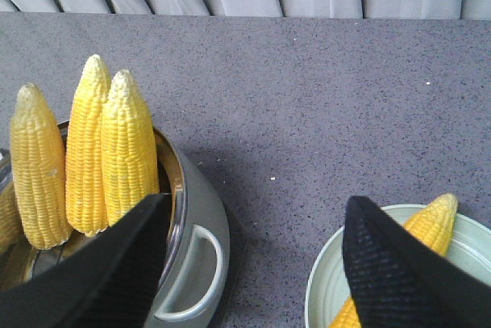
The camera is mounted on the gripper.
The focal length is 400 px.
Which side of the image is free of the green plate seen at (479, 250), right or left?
Left
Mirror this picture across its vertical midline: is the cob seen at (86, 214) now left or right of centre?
Right
